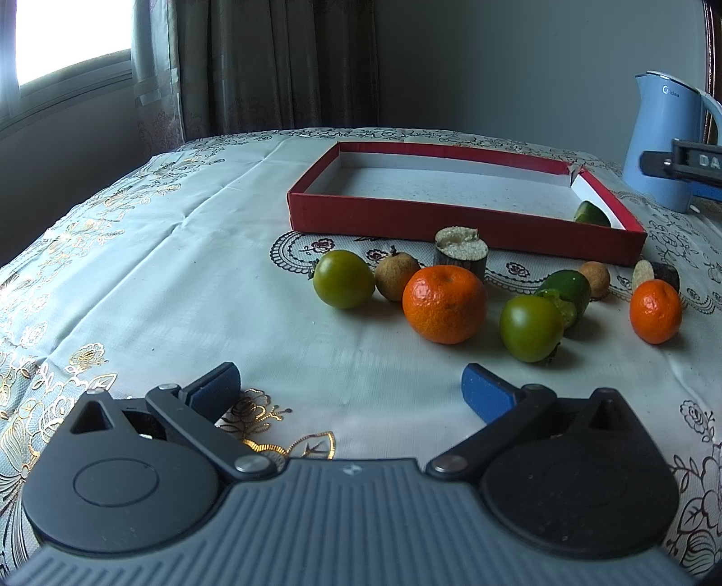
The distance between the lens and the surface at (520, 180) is 37 cm.
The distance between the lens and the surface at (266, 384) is 15 cm.
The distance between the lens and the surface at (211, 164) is 47 cm.
